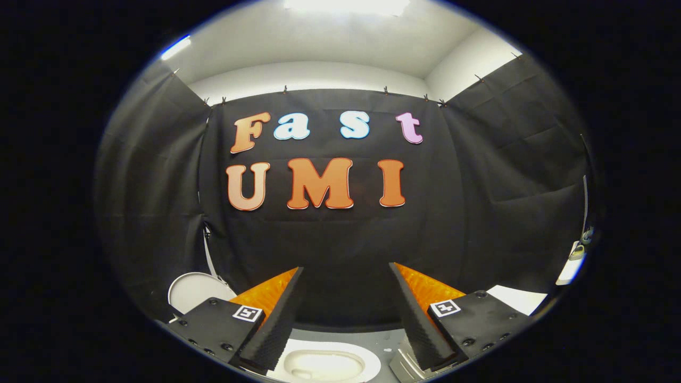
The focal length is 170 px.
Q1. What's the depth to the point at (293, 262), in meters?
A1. 0.951m

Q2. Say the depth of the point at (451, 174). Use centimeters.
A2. 105.4cm

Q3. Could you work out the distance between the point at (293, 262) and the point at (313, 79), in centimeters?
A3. 221.6cm

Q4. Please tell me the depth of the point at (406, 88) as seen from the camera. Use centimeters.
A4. 193.4cm

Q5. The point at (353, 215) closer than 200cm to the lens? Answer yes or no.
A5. yes

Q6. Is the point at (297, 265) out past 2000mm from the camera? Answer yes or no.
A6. no

